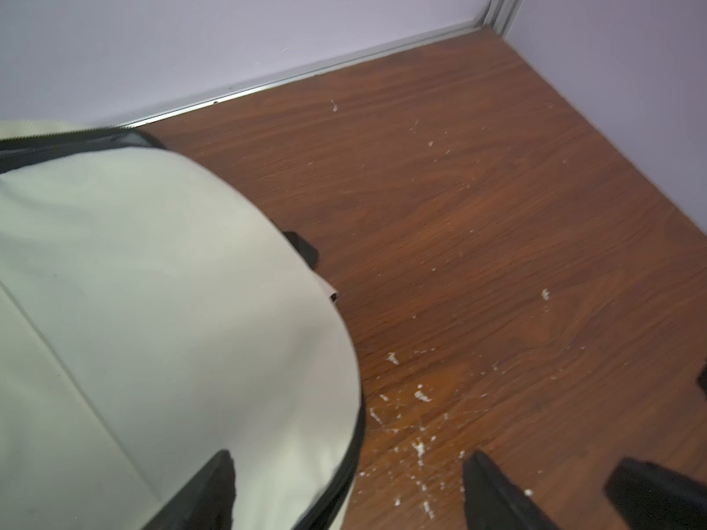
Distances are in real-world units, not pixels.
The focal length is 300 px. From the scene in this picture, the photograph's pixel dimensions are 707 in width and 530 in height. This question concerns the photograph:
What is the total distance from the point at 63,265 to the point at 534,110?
0.535m

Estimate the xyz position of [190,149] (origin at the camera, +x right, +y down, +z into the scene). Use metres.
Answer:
(-0.180, -0.119, 0.322)

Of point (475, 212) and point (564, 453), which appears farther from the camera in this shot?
point (475, 212)

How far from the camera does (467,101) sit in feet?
1.332

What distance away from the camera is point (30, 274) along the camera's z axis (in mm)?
197

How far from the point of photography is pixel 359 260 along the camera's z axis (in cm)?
28.6

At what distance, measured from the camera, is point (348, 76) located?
0.405 metres

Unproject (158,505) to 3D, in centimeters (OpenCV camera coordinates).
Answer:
(-12.7, 14.6, 18.4)

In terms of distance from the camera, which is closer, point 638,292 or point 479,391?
point 479,391

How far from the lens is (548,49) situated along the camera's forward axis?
0.451 meters

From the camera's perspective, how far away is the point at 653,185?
380mm

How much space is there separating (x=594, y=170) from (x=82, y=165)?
1.762 ft

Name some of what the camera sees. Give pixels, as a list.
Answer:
- black zip track (353, 458)
- cream cloth (106, 297)

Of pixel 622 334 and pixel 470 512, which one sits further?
pixel 622 334

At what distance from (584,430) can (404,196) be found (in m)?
0.253

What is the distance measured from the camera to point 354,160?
342mm

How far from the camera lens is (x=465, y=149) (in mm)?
367

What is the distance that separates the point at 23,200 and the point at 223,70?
0.249 m
